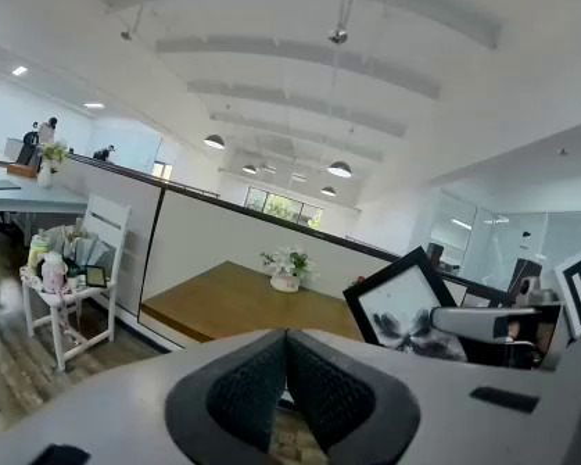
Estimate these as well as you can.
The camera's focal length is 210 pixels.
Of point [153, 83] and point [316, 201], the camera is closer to point [153, 83].
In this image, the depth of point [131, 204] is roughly 1.1 meters.
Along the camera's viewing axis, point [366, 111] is 3.5 meters out.
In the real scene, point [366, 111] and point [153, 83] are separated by 4.3 meters, point to point.
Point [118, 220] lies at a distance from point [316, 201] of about 5.4 meters.
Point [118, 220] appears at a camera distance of 0.9 meters.
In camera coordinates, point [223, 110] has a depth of 4.7 meters.
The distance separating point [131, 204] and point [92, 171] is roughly 0.5 meters.
